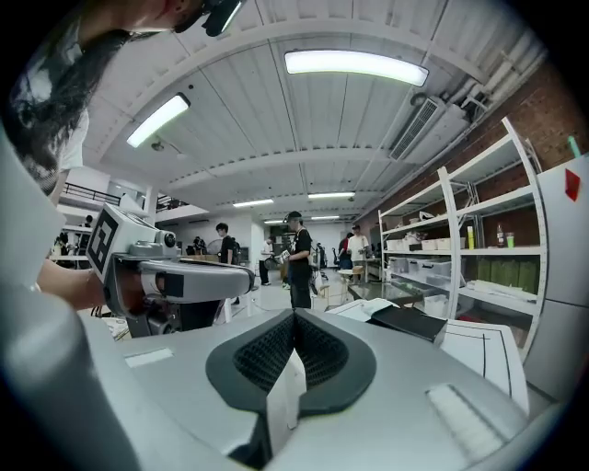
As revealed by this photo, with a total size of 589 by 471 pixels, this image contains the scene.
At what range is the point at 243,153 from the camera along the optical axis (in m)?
2.279

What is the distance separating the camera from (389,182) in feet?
11.076

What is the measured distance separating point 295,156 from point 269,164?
1.706ft

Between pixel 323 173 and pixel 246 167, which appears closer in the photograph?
pixel 246 167

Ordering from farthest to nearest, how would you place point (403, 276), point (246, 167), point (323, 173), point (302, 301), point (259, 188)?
point (259, 188)
point (323, 173)
point (246, 167)
point (403, 276)
point (302, 301)

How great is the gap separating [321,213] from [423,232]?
12.697ft

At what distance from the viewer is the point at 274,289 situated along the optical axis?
3.803 metres

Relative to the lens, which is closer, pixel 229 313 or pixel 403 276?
pixel 229 313

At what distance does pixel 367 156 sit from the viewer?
216.7 centimetres

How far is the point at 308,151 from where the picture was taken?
2.301 meters

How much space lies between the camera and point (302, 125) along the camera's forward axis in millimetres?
1730

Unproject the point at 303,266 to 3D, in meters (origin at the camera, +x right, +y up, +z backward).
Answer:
(0.106, -0.323, -1.609)

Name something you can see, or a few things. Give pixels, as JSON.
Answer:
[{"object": "box", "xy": [415, 321]}]

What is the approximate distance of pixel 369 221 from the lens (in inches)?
203.99

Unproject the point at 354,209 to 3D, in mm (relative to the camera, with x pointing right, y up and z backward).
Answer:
(2519, 1232, -5452)

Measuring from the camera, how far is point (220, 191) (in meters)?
3.735

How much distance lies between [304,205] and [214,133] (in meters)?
3.946

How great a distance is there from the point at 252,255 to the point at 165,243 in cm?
534.4
